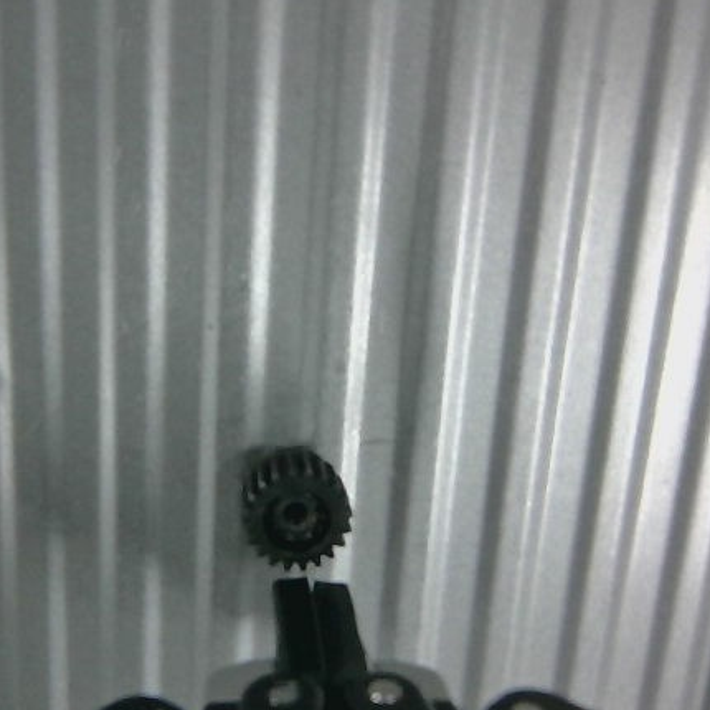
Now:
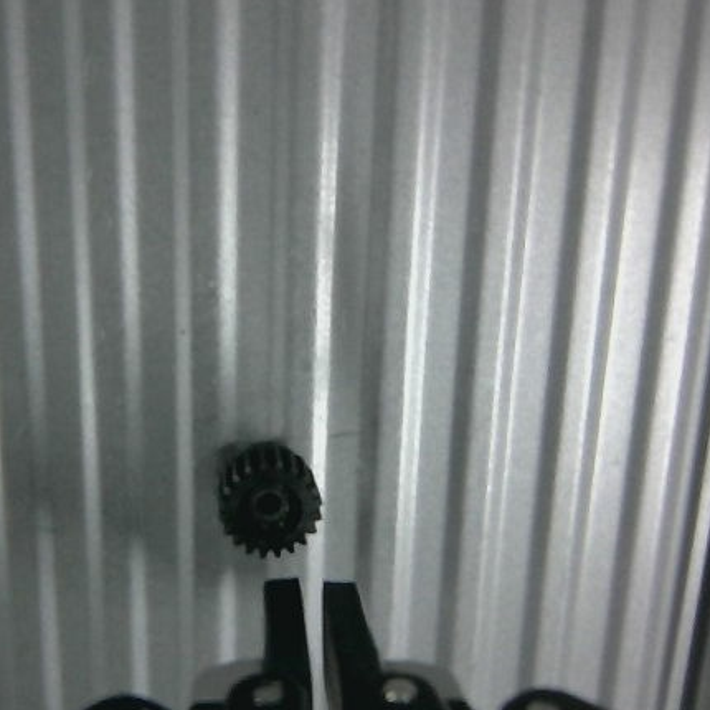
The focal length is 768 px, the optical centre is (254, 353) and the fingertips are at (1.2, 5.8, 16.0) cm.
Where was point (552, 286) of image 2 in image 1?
[606, 290]
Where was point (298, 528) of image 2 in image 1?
[325, 539]
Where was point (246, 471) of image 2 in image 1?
[273, 477]
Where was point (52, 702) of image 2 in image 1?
out of view
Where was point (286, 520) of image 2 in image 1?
[313, 531]
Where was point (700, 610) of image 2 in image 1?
out of view
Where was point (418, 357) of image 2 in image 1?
[460, 362]
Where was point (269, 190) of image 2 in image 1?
[309, 178]
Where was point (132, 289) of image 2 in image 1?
[159, 279]
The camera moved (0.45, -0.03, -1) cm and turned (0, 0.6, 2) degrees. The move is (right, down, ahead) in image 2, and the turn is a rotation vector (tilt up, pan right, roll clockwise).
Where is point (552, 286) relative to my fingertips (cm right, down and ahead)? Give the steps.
In image 1: (606, 290)
Lens distortion: small
Without the rotation = (606, 290) rotated by (0, -0.6, -2) degrees = (594, 278)
Disparity in x = 594 - 552 = 42 px
Pixels from centre = 594 - 254 = 340 px
Depth = (focal length * move right - pixels from centre * move ahead) / disparity = (768 * 0.45 - 340 * (-1)) / 42 = (345.6 - (-340)) / 42 = 685.6 / 42 = 16.3 cm
Right of the camera = (x - centre x) * depth / focal length = (552 - 254) * 16.3 / 768 = 6.3 cm
Down from the camera = (y - centre y) * depth / focal length = (286 - 353) * 16.3 / 768 = -1.4 cm
From the fingertips = (right, down, depth) - fingertips = (6.3, -1.4, 16.3) - (1.2, 5.8, 16.0) = (5.1, -7.2, 0.3) cm
Between the fingers? no
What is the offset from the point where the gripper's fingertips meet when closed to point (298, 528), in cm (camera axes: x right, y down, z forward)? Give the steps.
In image 1: (325, 539)
Lens distortion: small
Without the rotation = (325, 539) rotated by (0, -0.6, -2) degrees = (323, 536)
Disparity in x = 323 - 298 = 25 px
Pixels from centre = 323 - 254 = 69 px
Depth = (focal length * move right - pixels from centre * move ahead) / disparity = (768 * 0.45 - 69 * (-1)) / 25 = (345.6 - (-69)) / 25 = 414.6 / 25 = 16.6 cm
Right of the camera = (x - centre x) * depth / focal length = (298 - 254) * 16.6 / 768 = 1.0 cm
Down from the camera = (y - centre y) * depth / focal length = (528 - 353) * 16.6 / 768 = 3.8 cm
From the fingertips = (right, down, depth) - fingertips = (1.0, 3.8, 16.6) - (1.2, 5.8, 16.0) = (-0.2, -2.0, 0.6) cm
Between the fingers? no
